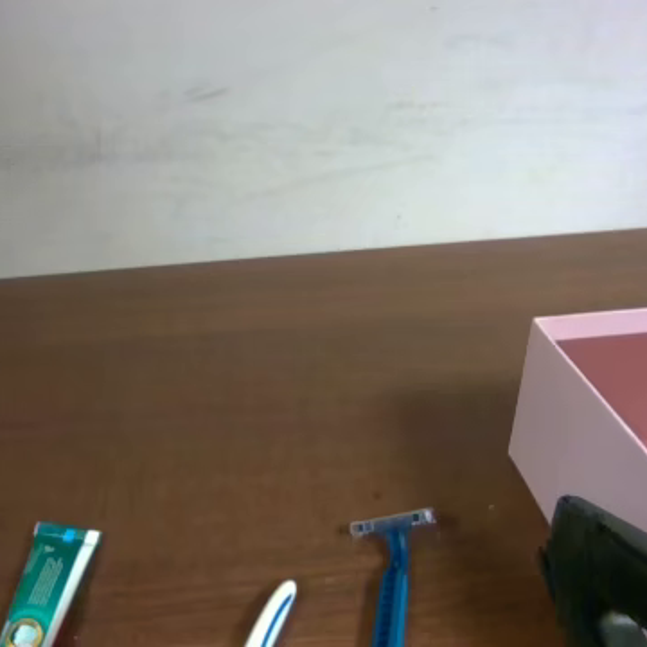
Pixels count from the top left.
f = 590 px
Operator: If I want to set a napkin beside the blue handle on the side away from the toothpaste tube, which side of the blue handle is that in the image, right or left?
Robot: right
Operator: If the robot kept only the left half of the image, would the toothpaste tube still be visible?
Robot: yes
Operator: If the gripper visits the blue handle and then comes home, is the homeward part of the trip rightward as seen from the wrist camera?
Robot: no
